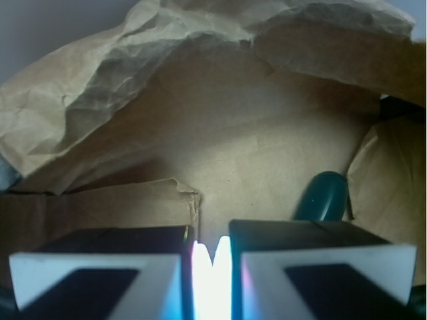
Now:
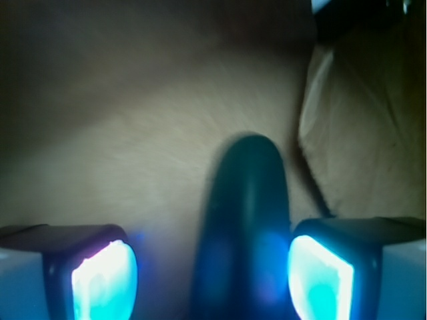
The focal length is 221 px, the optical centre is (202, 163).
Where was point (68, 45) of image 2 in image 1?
[242, 97]
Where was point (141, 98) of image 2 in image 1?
[266, 128]
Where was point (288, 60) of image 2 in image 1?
[356, 123]
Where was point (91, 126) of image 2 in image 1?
[238, 137]
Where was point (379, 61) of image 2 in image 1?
[413, 139]
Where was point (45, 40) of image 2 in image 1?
[233, 93]
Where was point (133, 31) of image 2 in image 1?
[274, 95]
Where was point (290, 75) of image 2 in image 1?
[355, 133]
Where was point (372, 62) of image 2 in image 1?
[409, 139]
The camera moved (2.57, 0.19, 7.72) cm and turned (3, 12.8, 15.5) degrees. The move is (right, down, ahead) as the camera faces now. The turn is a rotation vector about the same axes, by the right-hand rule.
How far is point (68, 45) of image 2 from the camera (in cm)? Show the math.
Match in image 1: (242, 97)
Lens distortion: too large to triangulate
Estimated depth ≈ 6.7 cm
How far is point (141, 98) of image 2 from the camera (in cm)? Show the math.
Match in image 1: (266, 128)
Lens distortion: small
Without the rotation = (266, 128) rotated by (-3, -12.8, -15.5) degrees = (206, 132)
Shift in x = 206 - 141 = 65 px
Pixels from centre = 206 - 202 = 4 px
Depth = (focal length * move right - pixels from centre * move ahead) / shift = (221 * 2.57 - 4 * 7.72) / 65 = (567.97 - 30.88) / 65 = 537.09 / 65 = 8.3 cm
